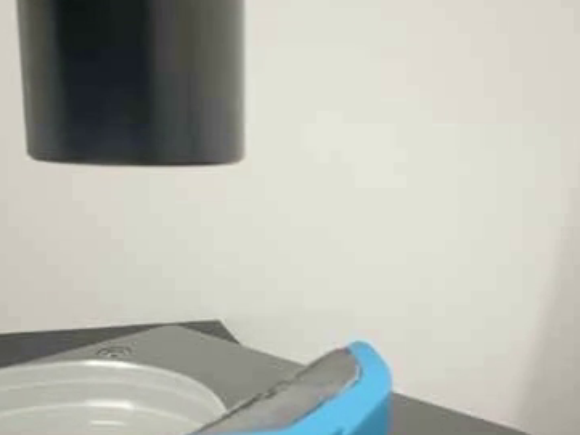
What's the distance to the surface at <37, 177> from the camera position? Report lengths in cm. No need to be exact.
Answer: 79 cm
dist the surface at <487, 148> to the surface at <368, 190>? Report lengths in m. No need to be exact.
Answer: 0.10 m
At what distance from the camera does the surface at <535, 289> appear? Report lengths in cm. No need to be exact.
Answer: 43 cm
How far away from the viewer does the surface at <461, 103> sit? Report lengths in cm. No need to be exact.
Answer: 46 cm
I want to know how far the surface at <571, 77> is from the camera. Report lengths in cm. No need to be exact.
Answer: 41 cm
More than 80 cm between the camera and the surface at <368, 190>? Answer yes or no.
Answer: No
